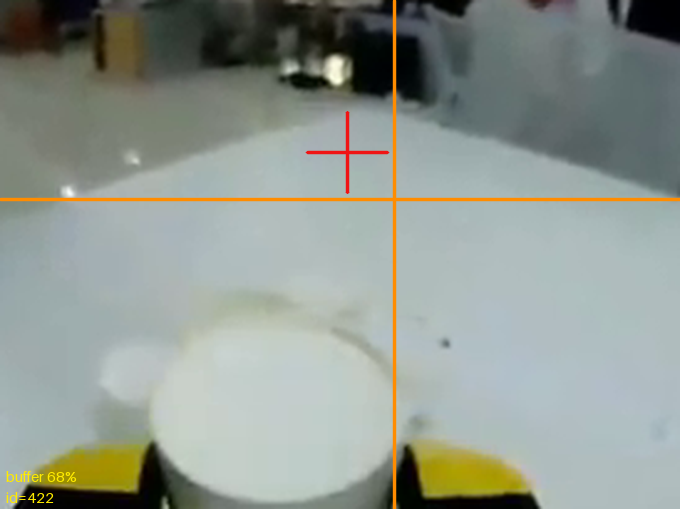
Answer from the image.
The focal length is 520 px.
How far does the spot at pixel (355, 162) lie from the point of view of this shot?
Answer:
81.9 cm
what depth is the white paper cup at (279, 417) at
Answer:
9.6 cm
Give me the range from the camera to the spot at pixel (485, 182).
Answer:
78.5 cm
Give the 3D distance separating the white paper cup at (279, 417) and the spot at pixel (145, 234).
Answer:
51.9 cm
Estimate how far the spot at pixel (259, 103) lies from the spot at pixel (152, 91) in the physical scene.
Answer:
114.1 cm
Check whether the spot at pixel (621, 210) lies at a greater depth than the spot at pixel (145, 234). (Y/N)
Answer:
Y
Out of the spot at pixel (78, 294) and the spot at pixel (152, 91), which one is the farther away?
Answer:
the spot at pixel (152, 91)
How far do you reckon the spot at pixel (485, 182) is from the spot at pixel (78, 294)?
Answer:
59.4 cm
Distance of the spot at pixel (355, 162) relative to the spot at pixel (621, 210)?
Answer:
42.9 cm
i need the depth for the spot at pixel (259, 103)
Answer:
419.9 cm
